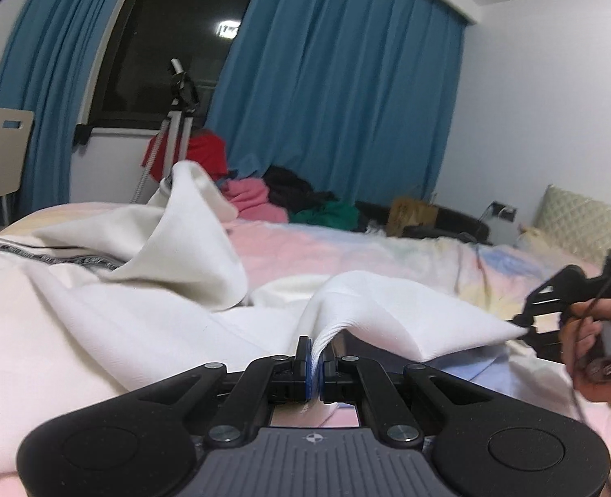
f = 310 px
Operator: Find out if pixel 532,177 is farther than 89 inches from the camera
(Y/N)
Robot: N
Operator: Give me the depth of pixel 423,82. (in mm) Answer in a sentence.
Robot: From where the picture was taken, pixel 423,82 is about 1813 millimetres away.
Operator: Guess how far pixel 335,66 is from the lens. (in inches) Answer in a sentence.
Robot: In this image, the depth of pixel 335,66 is roughly 64.0 inches.
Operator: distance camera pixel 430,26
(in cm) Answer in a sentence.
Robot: From where the picture was taken, pixel 430,26 is about 167.5 centimetres away.
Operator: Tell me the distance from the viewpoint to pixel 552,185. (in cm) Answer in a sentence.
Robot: The range from the camera to pixel 552,185 is 114.7 centimetres.
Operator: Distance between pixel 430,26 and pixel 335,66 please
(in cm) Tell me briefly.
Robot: Straight-line distance, pixel 430,26 to pixel 335,66: 92.2 centimetres.
